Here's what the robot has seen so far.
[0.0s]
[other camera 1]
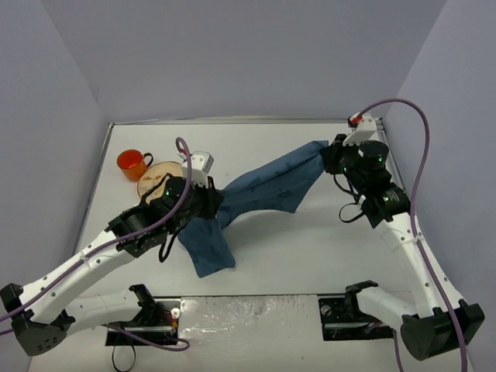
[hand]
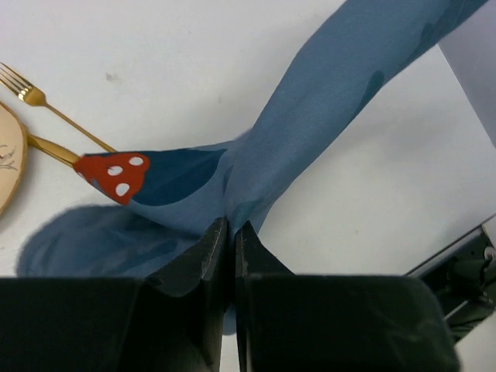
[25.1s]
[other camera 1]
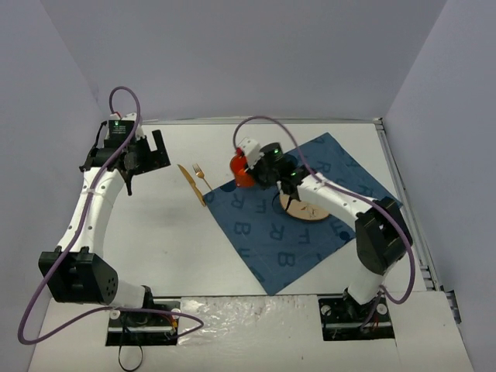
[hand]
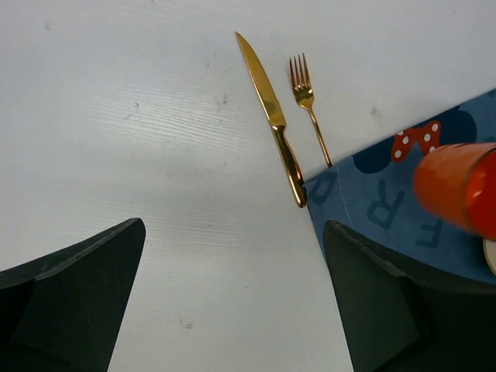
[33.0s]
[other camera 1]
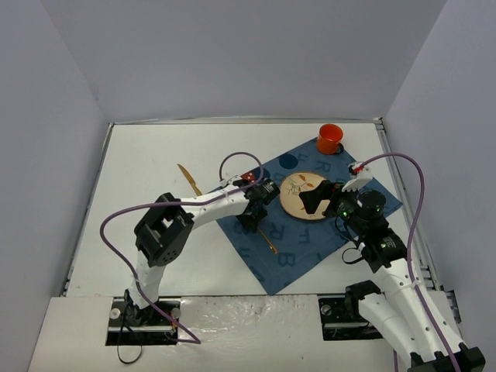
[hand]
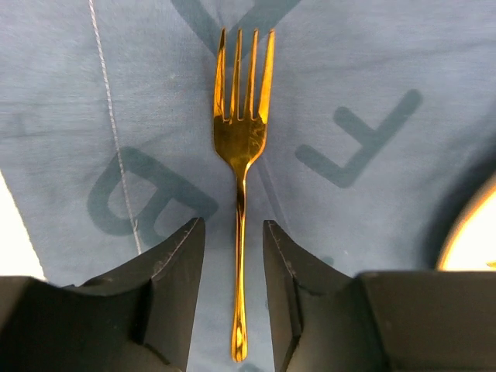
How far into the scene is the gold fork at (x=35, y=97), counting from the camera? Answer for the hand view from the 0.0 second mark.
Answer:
approximately 38.2 cm
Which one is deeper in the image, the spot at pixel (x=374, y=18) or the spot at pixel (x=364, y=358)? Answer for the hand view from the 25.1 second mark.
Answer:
the spot at pixel (x=374, y=18)
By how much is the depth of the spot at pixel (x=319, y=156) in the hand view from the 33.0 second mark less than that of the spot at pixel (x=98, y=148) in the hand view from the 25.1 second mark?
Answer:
17.7 cm
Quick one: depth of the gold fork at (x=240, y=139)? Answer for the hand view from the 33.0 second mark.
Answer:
approximately 13.4 cm
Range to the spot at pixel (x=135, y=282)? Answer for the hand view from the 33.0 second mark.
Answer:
approximately 7.2 cm
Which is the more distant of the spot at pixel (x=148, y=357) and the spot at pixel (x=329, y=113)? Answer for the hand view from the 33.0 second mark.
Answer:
the spot at pixel (x=329, y=113)
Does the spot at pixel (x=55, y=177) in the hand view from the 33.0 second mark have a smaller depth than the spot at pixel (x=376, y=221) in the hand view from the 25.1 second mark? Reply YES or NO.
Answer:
YES
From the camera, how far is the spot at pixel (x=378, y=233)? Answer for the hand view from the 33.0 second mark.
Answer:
approximately 17.8 cm
